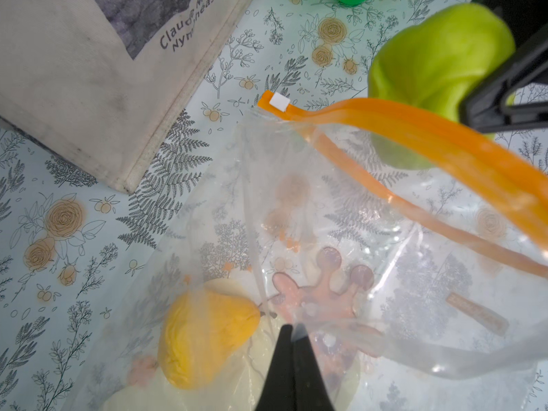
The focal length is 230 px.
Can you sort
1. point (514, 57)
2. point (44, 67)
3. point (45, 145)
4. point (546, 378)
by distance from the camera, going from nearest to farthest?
point (514, 57), point (44, 67), point (45, 145), point (546, 378)

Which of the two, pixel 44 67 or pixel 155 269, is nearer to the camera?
pixel 44 67

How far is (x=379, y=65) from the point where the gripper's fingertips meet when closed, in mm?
143

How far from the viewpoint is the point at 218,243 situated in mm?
260

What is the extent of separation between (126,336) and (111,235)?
100mm

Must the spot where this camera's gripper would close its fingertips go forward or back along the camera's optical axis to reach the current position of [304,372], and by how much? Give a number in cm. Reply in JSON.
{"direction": "back", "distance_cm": 2.7}

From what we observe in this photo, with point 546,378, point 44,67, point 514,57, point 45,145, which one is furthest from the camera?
point 546,378

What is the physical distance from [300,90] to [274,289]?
0.228 metres

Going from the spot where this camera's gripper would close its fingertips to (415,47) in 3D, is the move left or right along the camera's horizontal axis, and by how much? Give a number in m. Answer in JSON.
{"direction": "right", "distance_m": 0.065}

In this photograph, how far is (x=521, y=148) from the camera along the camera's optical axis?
276 millimetres

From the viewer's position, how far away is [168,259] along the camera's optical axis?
261 mm

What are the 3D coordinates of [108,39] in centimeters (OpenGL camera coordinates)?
(-12.2, 11.5, -18.0)

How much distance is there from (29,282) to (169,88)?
240 mm

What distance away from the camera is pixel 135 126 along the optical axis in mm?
243

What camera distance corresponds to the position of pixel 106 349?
0.247 meters

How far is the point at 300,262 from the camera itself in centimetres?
24.5

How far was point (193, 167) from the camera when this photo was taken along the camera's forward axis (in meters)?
0.278

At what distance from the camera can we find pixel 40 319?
25.3cm

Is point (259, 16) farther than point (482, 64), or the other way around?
point (259, 16)

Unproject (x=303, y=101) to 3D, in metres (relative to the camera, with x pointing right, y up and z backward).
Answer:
(0.039, 0.124, -0.291)

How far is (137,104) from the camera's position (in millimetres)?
231

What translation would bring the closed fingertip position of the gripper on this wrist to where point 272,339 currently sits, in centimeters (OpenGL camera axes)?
(-0.7, -7.1, -12.8)

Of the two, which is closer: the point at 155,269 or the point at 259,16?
the point at 155,269

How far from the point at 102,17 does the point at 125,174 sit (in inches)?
5.36

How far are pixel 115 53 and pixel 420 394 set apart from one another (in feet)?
1.329

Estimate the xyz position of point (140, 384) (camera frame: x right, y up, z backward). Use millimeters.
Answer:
(-127, -161, -232)

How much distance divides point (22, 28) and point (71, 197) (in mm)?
174
